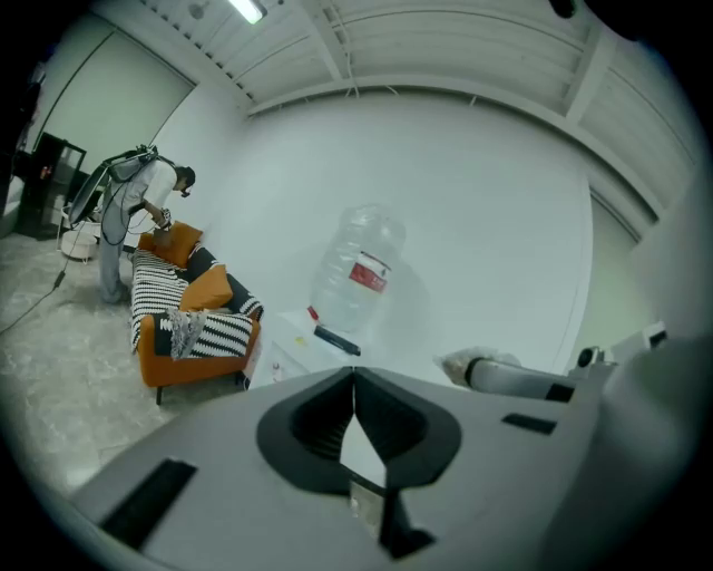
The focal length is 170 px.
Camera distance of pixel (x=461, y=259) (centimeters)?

69.0 cm

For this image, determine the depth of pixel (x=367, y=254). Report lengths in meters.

0.540 m

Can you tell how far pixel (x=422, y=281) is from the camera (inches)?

28.8 in

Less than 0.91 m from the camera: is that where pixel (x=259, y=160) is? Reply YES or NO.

NO

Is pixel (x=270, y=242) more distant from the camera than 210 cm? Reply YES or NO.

NO

